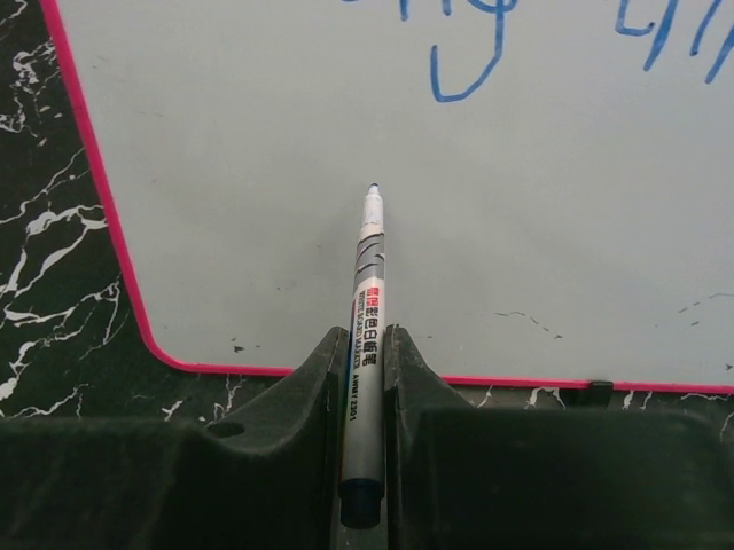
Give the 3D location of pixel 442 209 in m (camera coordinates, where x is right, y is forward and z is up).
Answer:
(0.035, 0.231, 0.031)

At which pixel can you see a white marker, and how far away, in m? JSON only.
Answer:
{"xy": [368, 298], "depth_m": 0.151}

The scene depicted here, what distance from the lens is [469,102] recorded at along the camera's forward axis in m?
0.202

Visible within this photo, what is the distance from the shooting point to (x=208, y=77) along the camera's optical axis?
0.202 m

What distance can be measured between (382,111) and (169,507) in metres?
0.191

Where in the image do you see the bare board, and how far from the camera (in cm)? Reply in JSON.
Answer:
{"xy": [594, 219], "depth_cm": 23.0}

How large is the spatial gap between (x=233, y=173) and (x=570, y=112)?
0.148 m

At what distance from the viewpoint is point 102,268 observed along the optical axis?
33.8 centimetres

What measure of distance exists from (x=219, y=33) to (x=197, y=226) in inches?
3.49

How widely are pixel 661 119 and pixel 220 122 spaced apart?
0.606ft

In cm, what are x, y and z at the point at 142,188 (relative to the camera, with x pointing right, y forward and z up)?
(-10.2, 23.2, 3.9)

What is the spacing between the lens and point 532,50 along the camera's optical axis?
0.189 m

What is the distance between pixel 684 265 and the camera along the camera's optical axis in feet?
0.796

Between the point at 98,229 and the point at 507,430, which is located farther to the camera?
the point at 98,229

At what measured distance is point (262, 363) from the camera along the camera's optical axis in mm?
293

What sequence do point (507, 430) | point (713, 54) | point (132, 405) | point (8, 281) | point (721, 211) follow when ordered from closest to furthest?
point (507, 430) < point (713, 54) < point (721, 211) < point (132, 405) < point (8, 281)

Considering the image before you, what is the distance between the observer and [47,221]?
1.140ft

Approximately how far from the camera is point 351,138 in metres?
0.214

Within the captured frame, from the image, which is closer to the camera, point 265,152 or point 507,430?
point 507,430
